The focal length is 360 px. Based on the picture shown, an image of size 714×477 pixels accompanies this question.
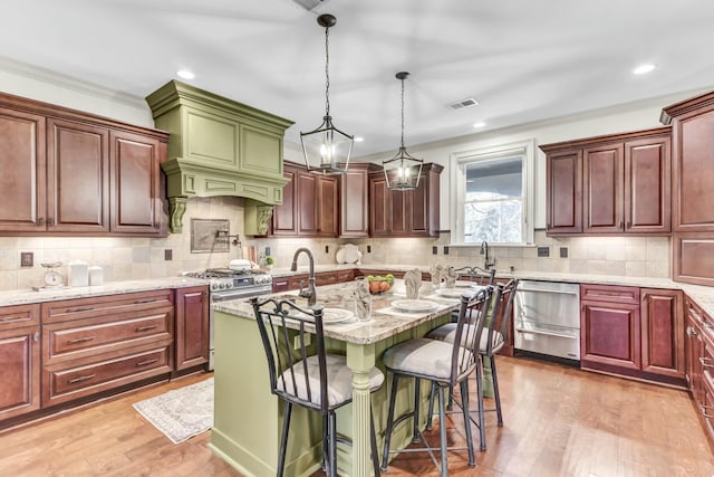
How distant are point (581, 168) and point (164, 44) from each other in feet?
13.5

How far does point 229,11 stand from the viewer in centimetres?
233

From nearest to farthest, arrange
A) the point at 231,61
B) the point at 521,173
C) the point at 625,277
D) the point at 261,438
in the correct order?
the point at 261,438 < the point at 231,61 < the point at 625,277 < the point at 521,173

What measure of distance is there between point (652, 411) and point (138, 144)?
4.92 metres

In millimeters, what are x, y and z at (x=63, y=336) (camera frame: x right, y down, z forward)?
(-2226, 743, 2697)

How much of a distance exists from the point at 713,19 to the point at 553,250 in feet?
8.26

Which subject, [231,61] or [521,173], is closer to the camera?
[231,61]

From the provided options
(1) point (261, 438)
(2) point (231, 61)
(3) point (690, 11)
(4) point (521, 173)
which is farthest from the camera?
(4) point (521, 173)

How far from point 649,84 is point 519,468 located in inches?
142

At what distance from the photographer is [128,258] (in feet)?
11.8

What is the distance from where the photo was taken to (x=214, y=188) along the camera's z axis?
379 centimetres

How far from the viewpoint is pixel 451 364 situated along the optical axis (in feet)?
6.07

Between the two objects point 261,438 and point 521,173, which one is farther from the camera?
point 521,173

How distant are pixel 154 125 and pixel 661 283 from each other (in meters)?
5.30

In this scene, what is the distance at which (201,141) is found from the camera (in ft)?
11.9

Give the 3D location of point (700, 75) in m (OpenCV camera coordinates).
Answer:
(3.10, -1.47, 3.21)

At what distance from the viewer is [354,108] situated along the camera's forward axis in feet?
13.3

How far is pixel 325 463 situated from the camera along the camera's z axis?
195 centimetres

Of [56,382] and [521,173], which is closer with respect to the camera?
[56,382]

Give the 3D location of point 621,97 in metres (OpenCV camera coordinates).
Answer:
(2.77, -1.47, 3.72)

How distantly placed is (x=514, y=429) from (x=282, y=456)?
1639 millimetres

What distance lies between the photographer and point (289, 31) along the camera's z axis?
8.41 ft

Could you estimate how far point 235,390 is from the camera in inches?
81.8
